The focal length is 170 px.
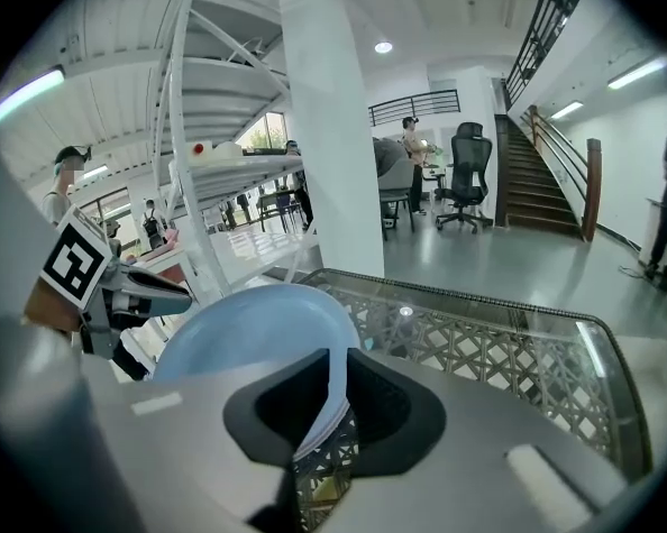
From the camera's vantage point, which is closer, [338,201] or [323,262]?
[338,201]

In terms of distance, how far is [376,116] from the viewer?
16.440 feet

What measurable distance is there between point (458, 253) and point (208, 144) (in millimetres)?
1691

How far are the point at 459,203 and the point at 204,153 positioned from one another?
7.055 feet

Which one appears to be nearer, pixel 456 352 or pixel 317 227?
pixel 456 352

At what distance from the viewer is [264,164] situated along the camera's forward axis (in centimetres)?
67.6

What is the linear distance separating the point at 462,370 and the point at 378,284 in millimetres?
210

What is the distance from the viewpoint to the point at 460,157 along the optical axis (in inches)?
49.95

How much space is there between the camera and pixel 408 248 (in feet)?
4.76

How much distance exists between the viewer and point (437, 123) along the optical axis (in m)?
3.91

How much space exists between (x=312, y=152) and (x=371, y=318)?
2.068ft

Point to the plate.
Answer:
(252, 322)

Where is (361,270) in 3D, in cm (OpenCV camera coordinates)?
(13.0, 2.1, 79.8)

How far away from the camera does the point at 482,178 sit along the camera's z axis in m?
1.30

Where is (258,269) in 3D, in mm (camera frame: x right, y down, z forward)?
(-290, 13, 636)

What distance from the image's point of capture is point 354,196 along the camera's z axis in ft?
2.11

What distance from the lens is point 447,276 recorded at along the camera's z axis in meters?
0.96

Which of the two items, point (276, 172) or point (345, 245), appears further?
point (276, 172)
